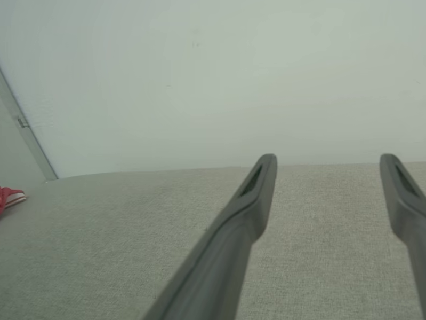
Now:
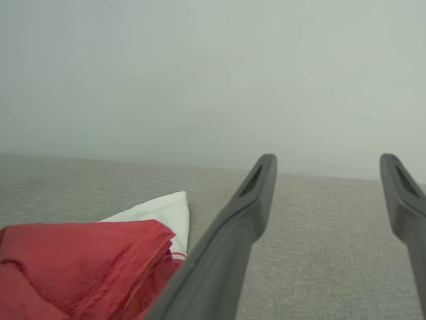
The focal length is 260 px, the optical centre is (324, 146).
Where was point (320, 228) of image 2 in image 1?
hidden
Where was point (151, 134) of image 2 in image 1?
[236, 145]
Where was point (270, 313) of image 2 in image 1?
[373, 270]
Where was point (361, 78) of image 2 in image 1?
[418, 65]
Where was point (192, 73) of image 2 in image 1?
[264, 87]
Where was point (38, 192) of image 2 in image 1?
[170, 195]
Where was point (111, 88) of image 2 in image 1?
[202, 110]
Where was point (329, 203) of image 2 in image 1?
hidden
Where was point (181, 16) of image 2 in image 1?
[251, 39]
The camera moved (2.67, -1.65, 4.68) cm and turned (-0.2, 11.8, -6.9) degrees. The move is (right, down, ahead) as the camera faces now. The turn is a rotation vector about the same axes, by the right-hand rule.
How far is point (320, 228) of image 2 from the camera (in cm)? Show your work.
Match in image 1: hidden, so can't triangulate
Estimated depth ≈ 32.8 cm
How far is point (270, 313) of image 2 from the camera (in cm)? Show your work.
Match in image 1: (373, 270)
Lens distortion: small
Without the rotation = (373, 270) rotated by (0.2, -11.8, 6.9) degrees = (304, 269)
Disparity in y = 269 - 313 = -44 px
Pixels from centre = 269 - 146 = 123 px
Depth = (focal length * move down - pixels from centre * move ahead) / disparity = (260 * (-1.65) - 123 * 4.68) / (-44) = (-429 - 575.64) / (-44) = -1004.64 / (-44) = 22.8 cm
